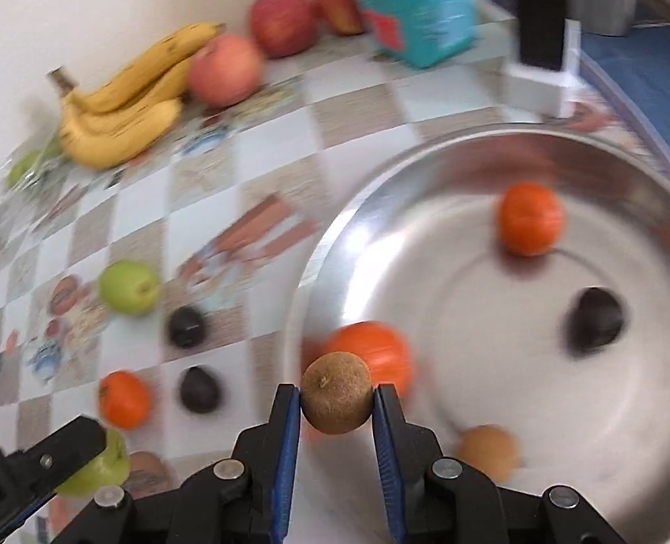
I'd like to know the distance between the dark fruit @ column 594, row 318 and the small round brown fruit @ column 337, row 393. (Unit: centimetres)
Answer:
11.9 centimetres.
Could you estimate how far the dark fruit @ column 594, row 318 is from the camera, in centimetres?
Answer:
14.3 centimetres.
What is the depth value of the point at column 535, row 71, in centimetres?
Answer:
21.4 centimetres.
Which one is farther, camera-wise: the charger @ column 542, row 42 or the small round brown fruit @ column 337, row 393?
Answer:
The charger.
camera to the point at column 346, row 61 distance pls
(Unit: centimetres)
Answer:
32.0 centimetres.
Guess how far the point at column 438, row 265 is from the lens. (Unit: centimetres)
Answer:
20.1 centimetres.
